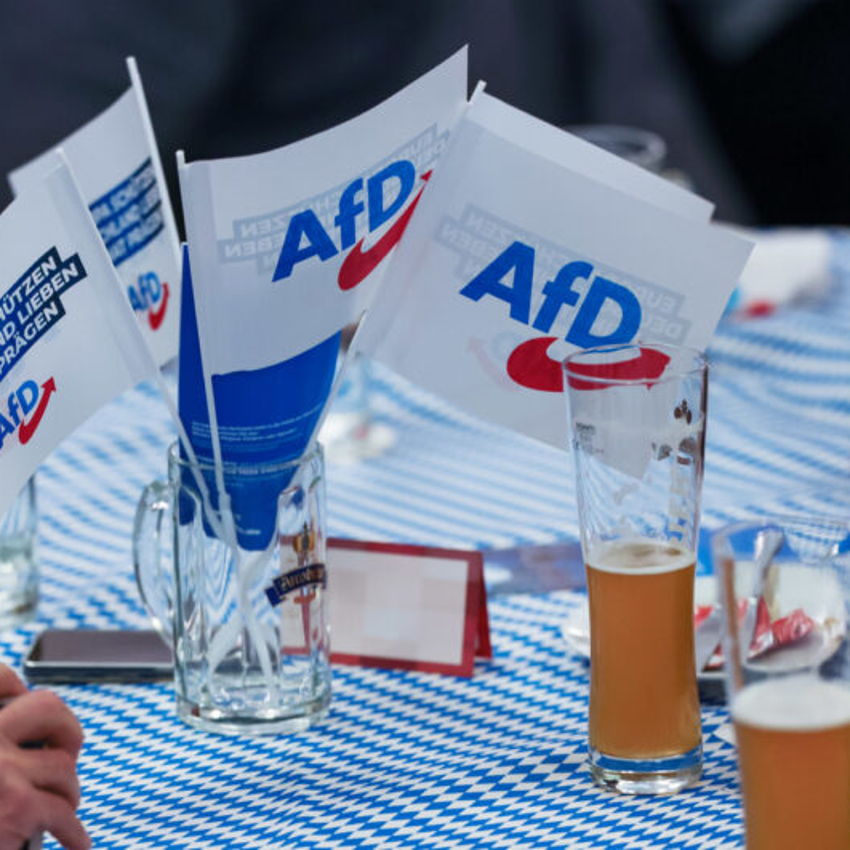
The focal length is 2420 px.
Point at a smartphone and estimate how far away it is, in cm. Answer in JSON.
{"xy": [98, 657], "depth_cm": 139.0}
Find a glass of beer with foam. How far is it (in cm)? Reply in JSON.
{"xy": [641, 554], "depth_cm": 119.8}
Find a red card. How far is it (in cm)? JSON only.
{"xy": [407, 607], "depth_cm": 138.1}
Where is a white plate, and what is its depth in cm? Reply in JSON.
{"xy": [708, 596], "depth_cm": 138.1}
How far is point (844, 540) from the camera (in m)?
1.066
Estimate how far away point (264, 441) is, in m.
1.254
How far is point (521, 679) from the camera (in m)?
1.369
